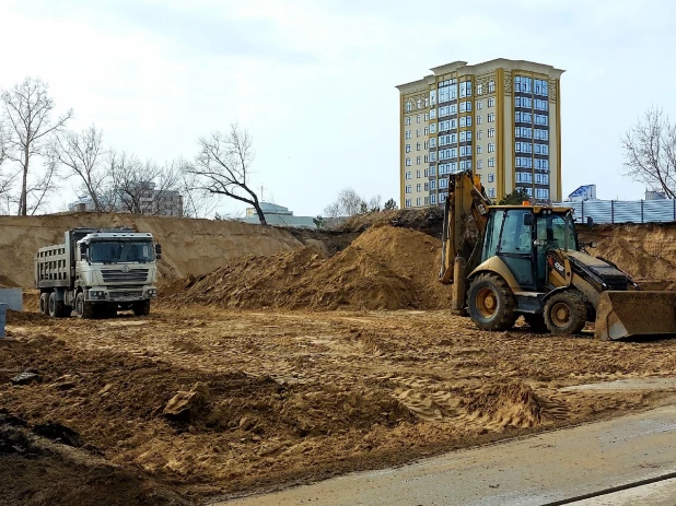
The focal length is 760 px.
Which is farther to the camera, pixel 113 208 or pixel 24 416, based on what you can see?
pixel 113 208

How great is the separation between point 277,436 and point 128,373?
3609 mm

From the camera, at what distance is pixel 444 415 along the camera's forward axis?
8.34 metres

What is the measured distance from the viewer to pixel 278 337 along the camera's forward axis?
16.1 m

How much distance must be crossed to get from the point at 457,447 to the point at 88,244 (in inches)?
666

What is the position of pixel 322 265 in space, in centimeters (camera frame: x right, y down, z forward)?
(-58, 44, 2775)

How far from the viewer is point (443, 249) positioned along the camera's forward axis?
58.3 ft

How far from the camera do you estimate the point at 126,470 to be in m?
5.75

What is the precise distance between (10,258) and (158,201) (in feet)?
74.9

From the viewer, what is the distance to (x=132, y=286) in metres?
21.8

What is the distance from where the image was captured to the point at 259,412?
26.1 ft

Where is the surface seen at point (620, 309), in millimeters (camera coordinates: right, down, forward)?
(5151, 1036, 13859)

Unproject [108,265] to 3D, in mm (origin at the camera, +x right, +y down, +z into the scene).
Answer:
(-6462, 339, 21453)

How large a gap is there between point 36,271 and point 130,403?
63.1 feet

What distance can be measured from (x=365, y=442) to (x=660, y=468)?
2.58 m

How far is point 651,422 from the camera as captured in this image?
743 centimetres

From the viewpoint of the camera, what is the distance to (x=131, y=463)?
6422 mm

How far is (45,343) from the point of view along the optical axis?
48.9 ft

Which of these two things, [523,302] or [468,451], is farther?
[523,302]

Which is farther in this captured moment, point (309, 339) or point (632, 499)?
point (309, 339)

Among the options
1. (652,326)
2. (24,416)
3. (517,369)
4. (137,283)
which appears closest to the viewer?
(24,416)

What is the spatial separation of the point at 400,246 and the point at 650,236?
10.2m

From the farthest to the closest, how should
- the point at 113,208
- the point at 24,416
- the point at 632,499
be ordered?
the point at 113,208 > the point at 24,416 > the point at 632,499
